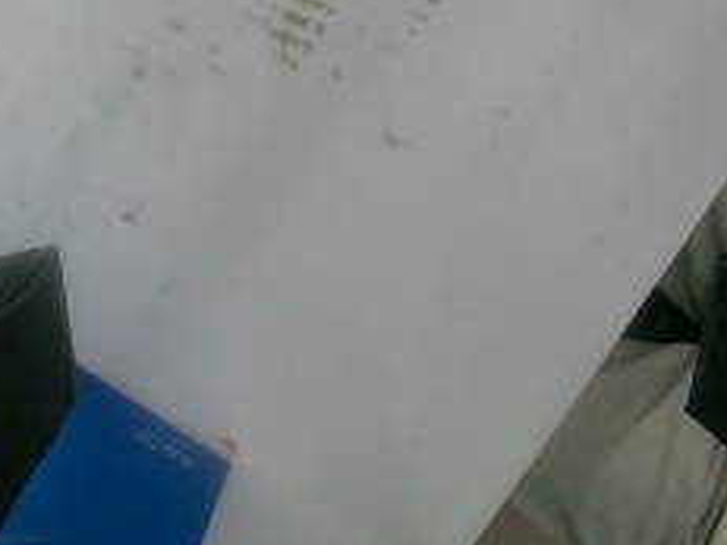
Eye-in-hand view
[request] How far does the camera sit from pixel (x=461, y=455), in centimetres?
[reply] 38.4cm
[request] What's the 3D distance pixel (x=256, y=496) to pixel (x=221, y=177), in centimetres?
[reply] 17.6cm
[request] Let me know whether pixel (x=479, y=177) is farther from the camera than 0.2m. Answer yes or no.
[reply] yes
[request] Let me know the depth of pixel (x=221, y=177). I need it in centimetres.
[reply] 35.7cm
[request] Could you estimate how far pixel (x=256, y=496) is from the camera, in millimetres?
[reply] 380mm
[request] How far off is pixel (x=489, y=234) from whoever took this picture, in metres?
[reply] 0.370m
